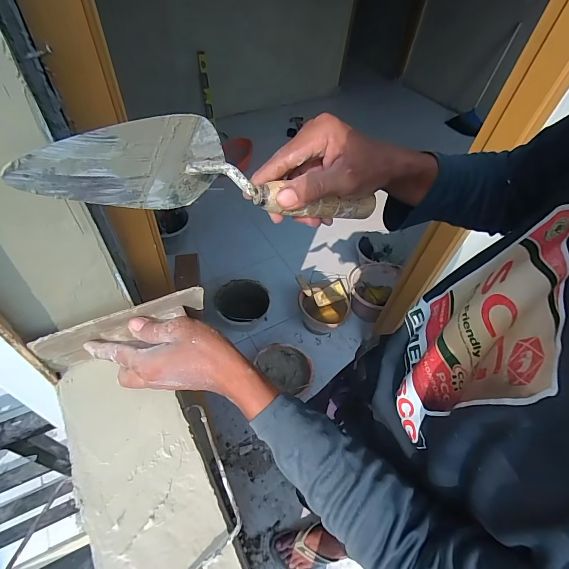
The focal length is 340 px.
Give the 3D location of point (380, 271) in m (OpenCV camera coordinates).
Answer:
(0.480, -0.069, 1.723)

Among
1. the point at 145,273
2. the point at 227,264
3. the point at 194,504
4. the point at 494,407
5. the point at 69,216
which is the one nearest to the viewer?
the point at 494,407

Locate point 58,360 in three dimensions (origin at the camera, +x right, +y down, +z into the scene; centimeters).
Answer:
(-24.9, 8.4, 36.1)

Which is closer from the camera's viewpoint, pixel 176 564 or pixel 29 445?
pixel 176 564

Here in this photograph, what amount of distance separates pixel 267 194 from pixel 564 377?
235 mm

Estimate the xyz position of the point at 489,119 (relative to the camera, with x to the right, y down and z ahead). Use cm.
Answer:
(44.5, -36.1, 74.9)

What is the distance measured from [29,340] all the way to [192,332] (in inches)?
6.16

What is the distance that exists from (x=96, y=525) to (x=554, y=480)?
35.3 centimetres

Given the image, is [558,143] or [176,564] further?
[558,143]

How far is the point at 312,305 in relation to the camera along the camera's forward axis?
64.22 inches

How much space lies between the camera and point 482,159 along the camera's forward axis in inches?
16.00

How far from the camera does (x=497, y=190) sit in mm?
391

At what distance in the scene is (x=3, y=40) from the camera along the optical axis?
0.598 feet

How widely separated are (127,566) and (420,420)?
0.301m

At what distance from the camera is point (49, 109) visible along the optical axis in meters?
0.260

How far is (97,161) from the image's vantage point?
233 mm

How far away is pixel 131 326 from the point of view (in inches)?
14.04

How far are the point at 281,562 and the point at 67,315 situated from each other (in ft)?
3.822

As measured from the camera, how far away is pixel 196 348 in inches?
12.56

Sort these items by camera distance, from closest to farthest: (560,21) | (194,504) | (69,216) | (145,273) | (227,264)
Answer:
1. (69,216)
2. (194,504)
3. (145,273)
4. (560,21)
5. (227,264)

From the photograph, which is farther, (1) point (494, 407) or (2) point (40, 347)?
(2) point (40, 347)

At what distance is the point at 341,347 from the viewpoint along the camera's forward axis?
5.328 feet
